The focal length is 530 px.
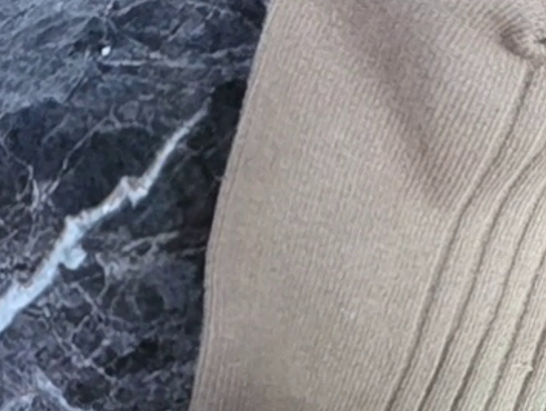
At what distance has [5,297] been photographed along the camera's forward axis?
93mm

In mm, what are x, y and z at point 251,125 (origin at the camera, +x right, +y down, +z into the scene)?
(-4, -14, 94)

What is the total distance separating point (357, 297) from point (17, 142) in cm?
7.1

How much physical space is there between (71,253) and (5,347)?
25 millimetres

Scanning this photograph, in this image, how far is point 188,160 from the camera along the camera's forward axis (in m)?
0.096

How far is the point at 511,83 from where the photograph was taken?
0.307ft

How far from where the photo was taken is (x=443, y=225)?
9.7 cm

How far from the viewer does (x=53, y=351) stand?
0.095 m

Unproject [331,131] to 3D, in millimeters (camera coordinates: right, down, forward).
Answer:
(11, -13, 95)

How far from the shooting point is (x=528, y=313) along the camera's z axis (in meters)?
0.101

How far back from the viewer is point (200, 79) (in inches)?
3.75

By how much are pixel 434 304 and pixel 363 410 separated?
0.025 meters

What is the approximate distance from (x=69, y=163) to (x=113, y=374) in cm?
4.2

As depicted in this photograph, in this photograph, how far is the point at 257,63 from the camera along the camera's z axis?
9.4cm

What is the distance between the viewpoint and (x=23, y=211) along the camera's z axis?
0.304ft

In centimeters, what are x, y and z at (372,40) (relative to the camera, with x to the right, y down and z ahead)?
(1.9, -3.0, 9.4)

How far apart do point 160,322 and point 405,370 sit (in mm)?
48
